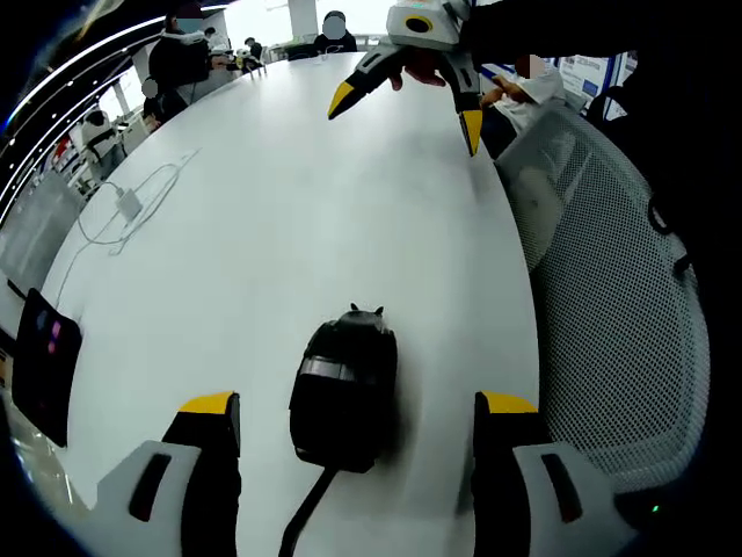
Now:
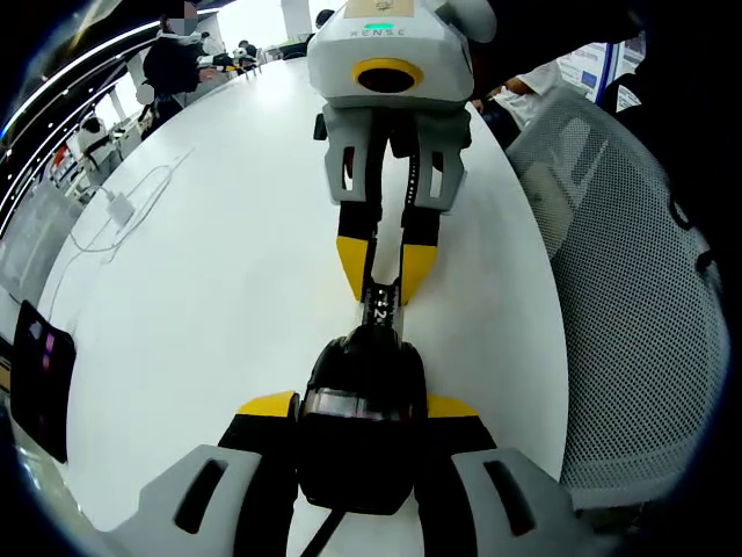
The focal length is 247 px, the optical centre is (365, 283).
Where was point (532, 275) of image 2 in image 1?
[510, 275]
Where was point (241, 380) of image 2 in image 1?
[244, 359]
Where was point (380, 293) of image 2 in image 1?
moved
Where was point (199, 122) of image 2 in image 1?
[205, 119]
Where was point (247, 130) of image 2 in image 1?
[252, 131]
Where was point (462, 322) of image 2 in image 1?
[441, 313]
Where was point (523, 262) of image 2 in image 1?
[502, 263]
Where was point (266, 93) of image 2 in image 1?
[271, 93]
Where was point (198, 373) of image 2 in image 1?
[205, 353]
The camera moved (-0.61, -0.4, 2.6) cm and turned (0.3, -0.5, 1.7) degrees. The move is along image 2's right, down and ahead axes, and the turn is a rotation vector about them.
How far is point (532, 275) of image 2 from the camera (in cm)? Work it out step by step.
Match in image 1: (510, 275)
Lens distortion: too large to triangulate
Depth by eye ≈ 18.4 cm
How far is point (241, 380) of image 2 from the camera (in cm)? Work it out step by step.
Match in image 1: (244, 359)
Lens distortion: too large to triangulate
Depth by eye ≈ 15.4 cm
